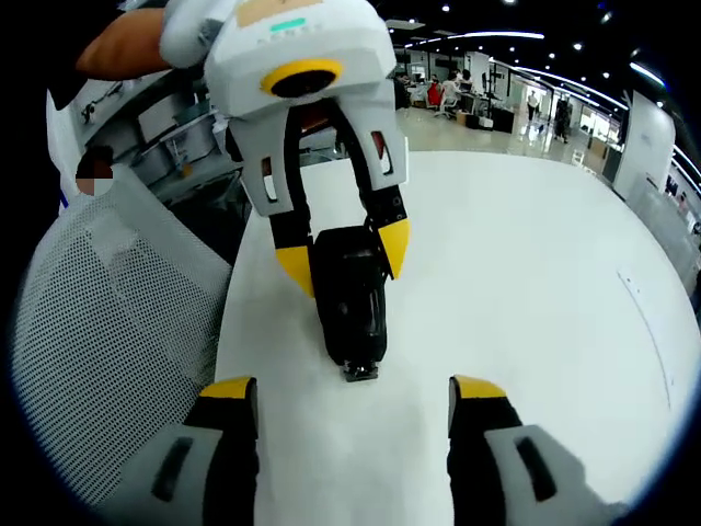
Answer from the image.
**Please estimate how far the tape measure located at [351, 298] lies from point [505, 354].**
14.4 cm.

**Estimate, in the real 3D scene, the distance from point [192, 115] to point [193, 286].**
124.2 cm.

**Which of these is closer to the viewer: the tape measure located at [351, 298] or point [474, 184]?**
The tape measure located at [351, 298].

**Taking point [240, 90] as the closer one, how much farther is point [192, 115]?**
72.6 cm.

